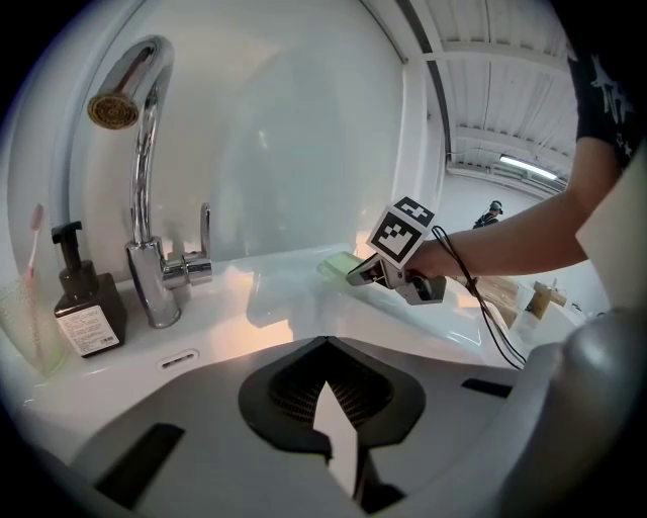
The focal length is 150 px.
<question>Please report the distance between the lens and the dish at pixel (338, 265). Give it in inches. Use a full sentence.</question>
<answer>In camera coordinates, the dish at pixel (338, 265) has a depth of 15.7 inches.</answer>
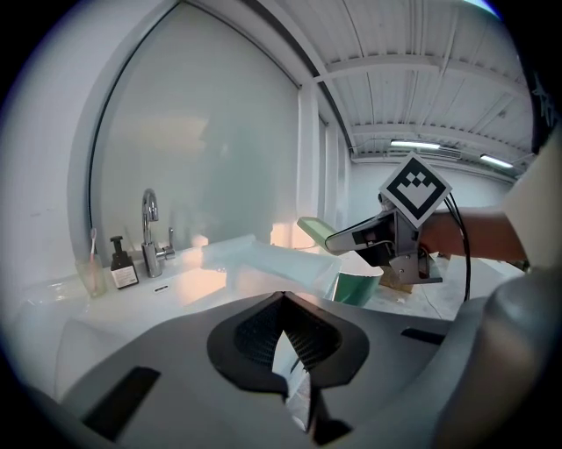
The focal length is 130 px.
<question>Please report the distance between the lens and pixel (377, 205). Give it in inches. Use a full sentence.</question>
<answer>In camera coordinates, pixel (377, 205) has a depth of 141.7 inches.</answer>
